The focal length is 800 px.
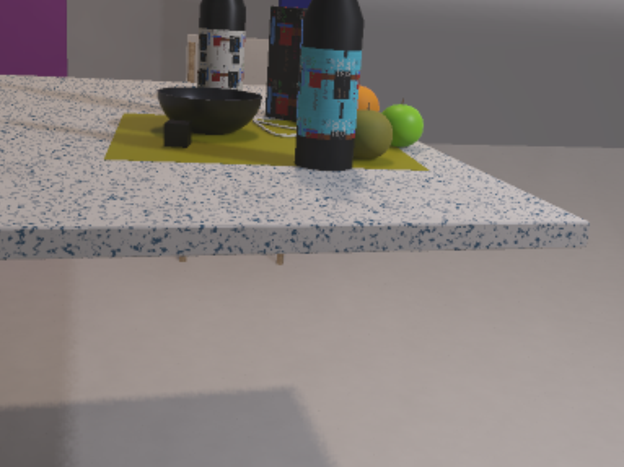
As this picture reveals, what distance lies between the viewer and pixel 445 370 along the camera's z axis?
2.343 metres

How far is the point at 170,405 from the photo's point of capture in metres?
2.041

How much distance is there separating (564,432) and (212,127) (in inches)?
53.13

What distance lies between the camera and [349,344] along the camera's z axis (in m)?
2.477

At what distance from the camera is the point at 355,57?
977 millimetres

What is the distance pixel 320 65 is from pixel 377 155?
0.558 feet

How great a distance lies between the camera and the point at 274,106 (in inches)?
55.33

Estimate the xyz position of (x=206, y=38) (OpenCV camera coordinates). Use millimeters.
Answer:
(-171, -317, 1286)

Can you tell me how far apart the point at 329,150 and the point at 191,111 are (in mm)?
260

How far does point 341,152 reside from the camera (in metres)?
1.002

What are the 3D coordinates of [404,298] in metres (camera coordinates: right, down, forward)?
(0.337, 0.235, 2.893)

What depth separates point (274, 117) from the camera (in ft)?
4.627

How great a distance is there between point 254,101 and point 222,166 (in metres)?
0.230

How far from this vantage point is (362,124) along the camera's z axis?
1.061 meters

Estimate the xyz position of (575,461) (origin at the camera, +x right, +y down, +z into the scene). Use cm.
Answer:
(63.2, 54.6, 190.9)

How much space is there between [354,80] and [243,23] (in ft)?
1.258

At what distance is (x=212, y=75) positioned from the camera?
1.297 metres
